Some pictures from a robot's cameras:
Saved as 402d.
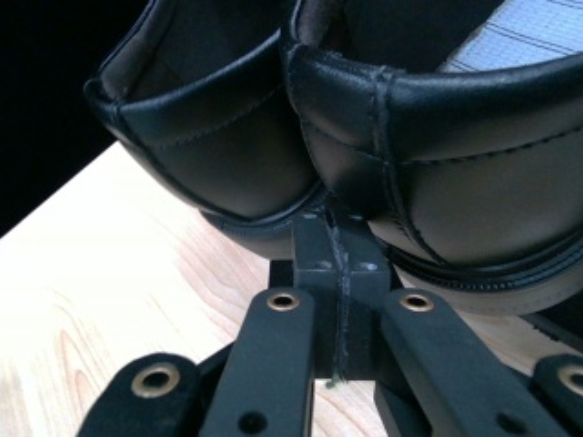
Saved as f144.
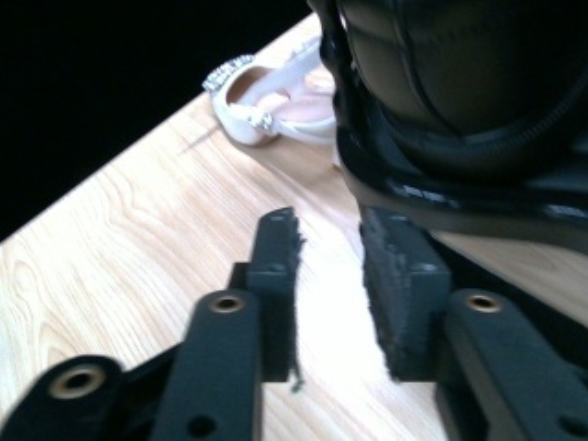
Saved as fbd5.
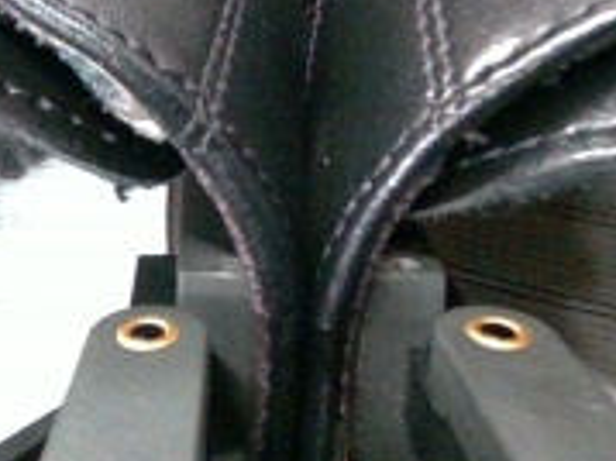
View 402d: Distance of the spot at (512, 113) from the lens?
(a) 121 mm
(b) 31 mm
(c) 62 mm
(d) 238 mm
(c)
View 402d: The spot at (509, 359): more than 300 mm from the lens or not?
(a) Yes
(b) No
(b)
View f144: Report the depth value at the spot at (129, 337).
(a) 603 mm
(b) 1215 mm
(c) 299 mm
(c)
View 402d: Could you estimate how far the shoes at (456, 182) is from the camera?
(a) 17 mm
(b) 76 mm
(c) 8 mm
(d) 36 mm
(b)
